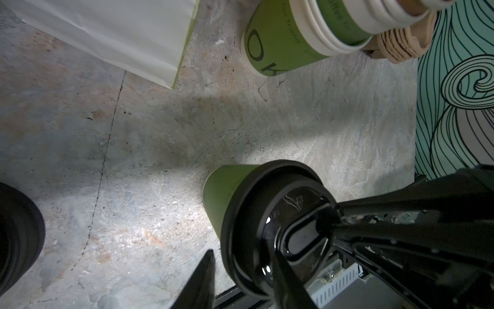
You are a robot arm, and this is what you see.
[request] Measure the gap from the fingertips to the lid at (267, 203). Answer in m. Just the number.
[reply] 0.029
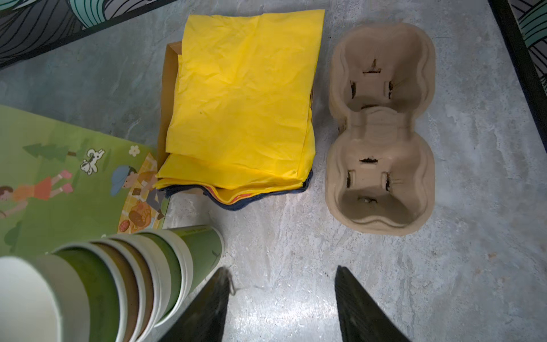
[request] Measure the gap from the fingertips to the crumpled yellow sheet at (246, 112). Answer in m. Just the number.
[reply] 0.214
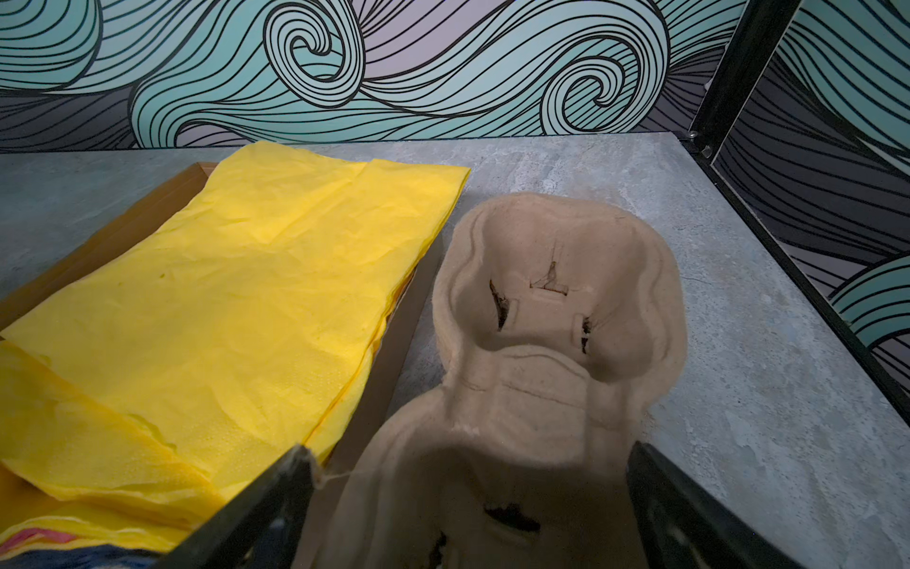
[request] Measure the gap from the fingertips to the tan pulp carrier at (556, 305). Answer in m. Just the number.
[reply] 0.106
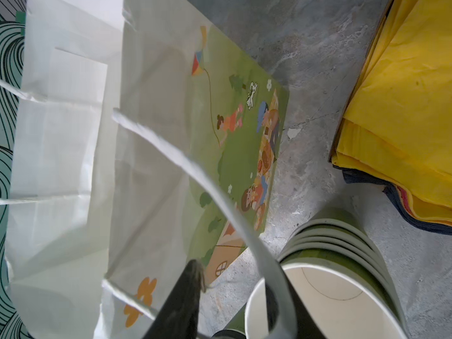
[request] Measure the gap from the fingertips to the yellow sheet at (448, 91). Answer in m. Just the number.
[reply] 0.270
